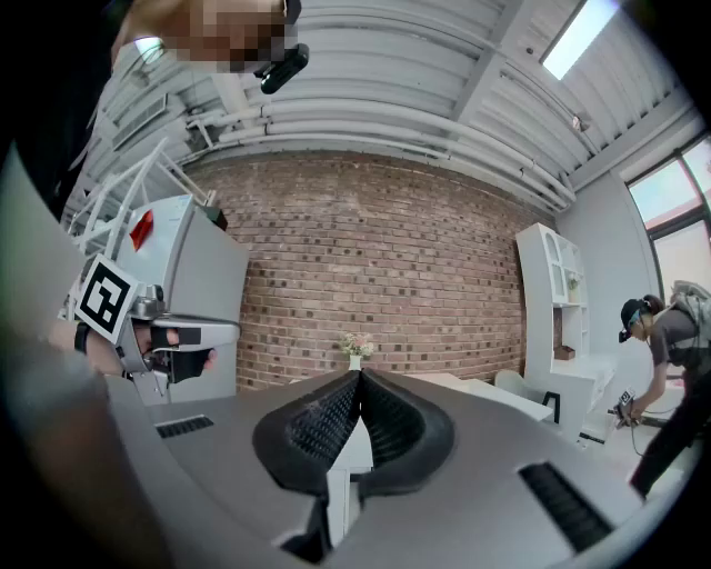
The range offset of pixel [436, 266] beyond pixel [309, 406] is 1.09 metres.
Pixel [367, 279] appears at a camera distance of 1.09 metres.
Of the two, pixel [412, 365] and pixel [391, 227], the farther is pixel [391, 227].
